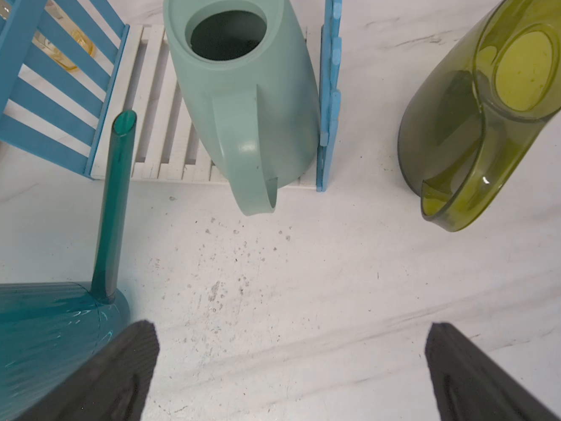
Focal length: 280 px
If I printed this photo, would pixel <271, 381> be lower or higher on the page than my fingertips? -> In the photo, pixel <271, 381> appears lower than the fingertips.
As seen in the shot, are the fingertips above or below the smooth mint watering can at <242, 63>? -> The fingertips appear below the smooth mint watering can at <242, 63> in the shot.
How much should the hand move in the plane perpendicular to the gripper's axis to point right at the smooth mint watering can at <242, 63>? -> Shift it 0.034m to the left and 0.067m up.
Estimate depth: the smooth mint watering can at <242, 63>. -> Depth: 0.177m.
